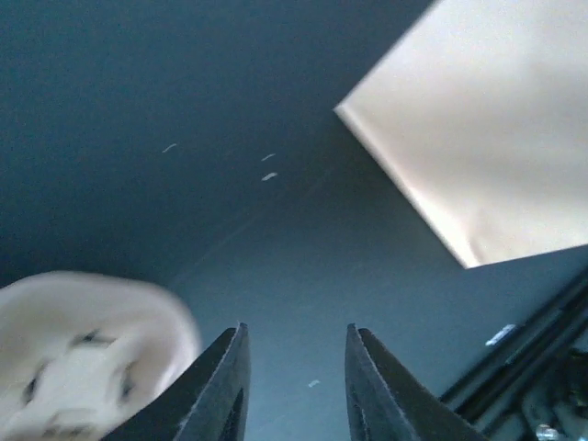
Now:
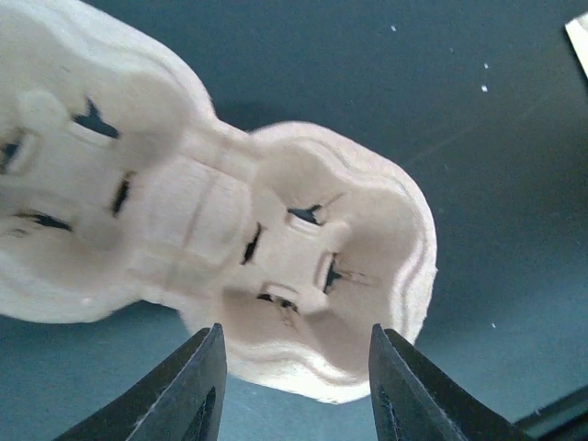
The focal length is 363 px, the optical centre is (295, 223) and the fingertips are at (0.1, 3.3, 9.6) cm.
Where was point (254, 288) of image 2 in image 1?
[41, 423]
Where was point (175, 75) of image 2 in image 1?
out of view
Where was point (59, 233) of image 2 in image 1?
out of view
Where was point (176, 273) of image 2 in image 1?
out of view
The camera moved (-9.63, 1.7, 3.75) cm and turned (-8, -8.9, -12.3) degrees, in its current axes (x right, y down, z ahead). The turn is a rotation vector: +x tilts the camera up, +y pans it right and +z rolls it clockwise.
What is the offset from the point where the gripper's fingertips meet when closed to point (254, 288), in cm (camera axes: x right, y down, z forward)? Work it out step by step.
Match in image 1: (41, 423)
Lens distortion: small
Corrected for the turn = (41, 423) rotated by (8, 8.9, 12.3) degrees = (102, 303)
Shift in x = 102 - 254 = -152 px
Pixels from centre = 102 - 295 = -193 px
Depth = (focal length * move right - pixels from centre * move ahead) / shift = (363 * (-9.63) - (-193) * 3.75) / (-152) = (-3495.69 - (-723.75)) / (-152) = -2771.94 / (-152) = 18.2 cm
Right of the camera = (x - centre x) * depth / focal length = (254 - 295) * 18.2 / 363 = -2.1 cm
Down from the camera = (y - centre y) * depth / focal length = (288 - 223) * 18.2 / 363 = 3.3 cm
Offset = (right, down, depth) - fingertips = (-2.1, 3.3, 18.2) - (0.1, 3.3, 9.6) = (-2.2, 0.0, 8.6) cm
Would the fingertips close on that exact spot? no
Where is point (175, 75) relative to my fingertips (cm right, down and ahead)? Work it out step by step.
Match in image 1: out of view, so can't triangulate
Estimated depth ~ 13.1 cm
Right of the camera = (x - centre x) * depth / focal length = (175 - 295) * 13.1 / 363 = -4.3 cm
Down from the camera = (y - centre y) * depth / focal length = (75 - 223) * 13.1 / 363 = -5.3 cm
Offset = (right, down, depth) - fingertips = (-4.3, -5.3, 13.1) - (0.1, 3.3, 9.6) = (-4.4, -8.6, 3.5) cm
Would the fingertips close on that exact spot? no
